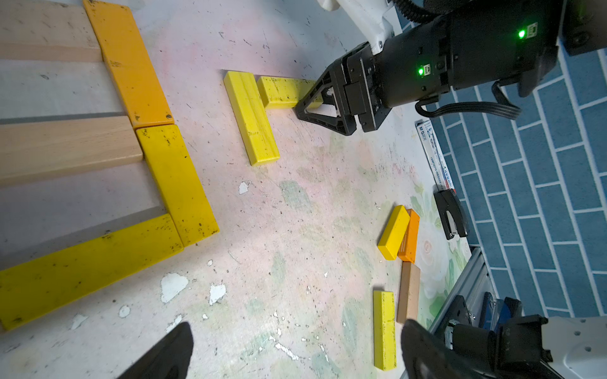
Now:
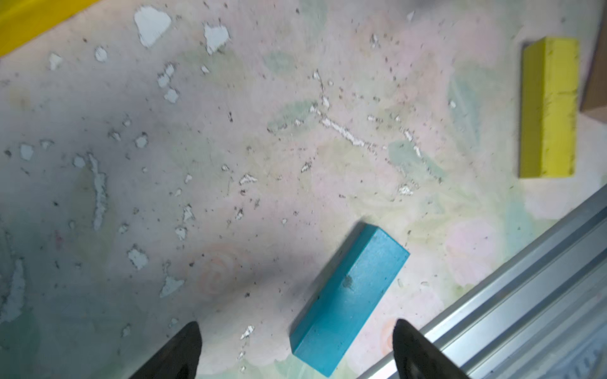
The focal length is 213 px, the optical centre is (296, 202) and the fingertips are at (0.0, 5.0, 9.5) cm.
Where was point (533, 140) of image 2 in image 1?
[379, 347]
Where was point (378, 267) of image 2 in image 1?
out of view
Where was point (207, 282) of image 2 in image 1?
out of view
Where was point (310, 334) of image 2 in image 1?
out of view
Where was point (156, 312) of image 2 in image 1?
out of view
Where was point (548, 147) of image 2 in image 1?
[385, 353]
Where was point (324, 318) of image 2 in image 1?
out of view
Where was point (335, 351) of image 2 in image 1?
out of view
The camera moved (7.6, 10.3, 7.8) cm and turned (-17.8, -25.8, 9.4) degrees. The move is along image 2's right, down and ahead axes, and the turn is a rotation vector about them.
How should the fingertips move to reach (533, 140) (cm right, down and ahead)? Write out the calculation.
Match in image 1: (379, 347)
Lens distortion: small, but non-square pixels can throw off triangulation
Estimated depth ~ 15.2 cm
Right of the camera ~ 16.9 cm
Down from the camera ~ -4.2 cm
Offset = (right, down, depth) - fingertips = (16.9, -4.2, 15.2) - (0.0, 5.0, 9.5) = (16.9, -9.2, 5.7) cm
Would the fingertips close on that exact spot? no
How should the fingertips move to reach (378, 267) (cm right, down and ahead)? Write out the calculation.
Match in image 1: out of view, so can't triangulate
Estimated depth ~ 13.3 cm
Right of the camera ~ 5.1 cm
Down from the camera ~ 3.8 cm
Offset = (right, down, depth) - fingertips = (5.1, 3.8, 13.3) - (0.0, 5.0, 9.5) = (5.1, -1.2, 3.8) cm
Would the fingertips close on that exact spot? no
